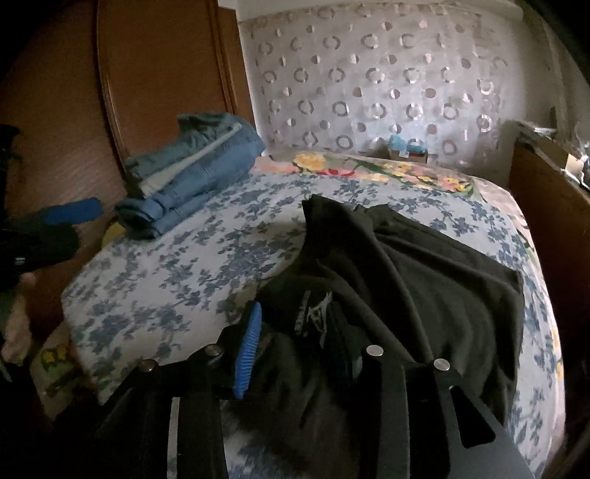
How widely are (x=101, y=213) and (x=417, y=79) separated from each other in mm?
2063

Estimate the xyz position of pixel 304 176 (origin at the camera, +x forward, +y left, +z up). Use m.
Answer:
(0.343, -0.016, 0.118)

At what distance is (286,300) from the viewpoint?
0.14 metres

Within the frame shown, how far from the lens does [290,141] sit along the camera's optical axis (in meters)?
1.96

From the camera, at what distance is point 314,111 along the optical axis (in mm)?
1677

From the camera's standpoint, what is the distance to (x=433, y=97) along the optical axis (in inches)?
46.48

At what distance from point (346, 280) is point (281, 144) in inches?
84.13

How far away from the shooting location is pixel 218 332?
140mm

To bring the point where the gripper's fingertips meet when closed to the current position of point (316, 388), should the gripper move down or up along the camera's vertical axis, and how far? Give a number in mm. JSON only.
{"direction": "down", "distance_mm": 35}

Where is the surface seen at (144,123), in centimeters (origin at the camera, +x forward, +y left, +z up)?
(65.5, 59.5, 50.9)

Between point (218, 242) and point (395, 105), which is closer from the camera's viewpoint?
point (218, 242)

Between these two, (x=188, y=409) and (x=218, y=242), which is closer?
(x=188, y=409)

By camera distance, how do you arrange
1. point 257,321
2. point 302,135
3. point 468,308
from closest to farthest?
point 257,321, point 468,308, point 302,135

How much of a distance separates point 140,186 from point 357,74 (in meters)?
1.81

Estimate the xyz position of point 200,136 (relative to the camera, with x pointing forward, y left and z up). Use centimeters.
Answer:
(31.2, 15.2, 18.7)

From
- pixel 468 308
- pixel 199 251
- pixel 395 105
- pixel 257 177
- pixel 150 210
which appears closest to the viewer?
pixel 468 308

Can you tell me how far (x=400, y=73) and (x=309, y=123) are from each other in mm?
913

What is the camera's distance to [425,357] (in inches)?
4.26

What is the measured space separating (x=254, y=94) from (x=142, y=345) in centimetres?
224.9

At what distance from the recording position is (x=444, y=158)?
1.42 m

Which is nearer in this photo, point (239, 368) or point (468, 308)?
point (239, 368)

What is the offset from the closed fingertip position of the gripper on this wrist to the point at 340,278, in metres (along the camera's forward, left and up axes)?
(0.029, -0.032, 0.018)

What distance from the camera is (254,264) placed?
0.624 ft

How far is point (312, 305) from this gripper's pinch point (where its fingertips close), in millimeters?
14

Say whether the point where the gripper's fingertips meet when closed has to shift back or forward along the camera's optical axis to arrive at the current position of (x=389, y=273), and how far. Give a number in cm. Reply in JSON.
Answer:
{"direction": "forward", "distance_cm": 2.4}

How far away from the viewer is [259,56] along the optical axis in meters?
1.46

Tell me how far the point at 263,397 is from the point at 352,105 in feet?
6.40
